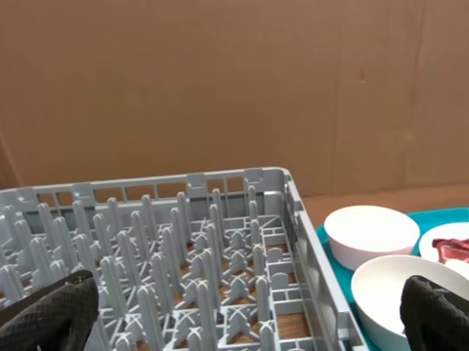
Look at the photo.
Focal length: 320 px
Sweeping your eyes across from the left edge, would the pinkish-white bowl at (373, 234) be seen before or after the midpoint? After.
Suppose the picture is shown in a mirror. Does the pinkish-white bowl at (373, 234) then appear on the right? No.
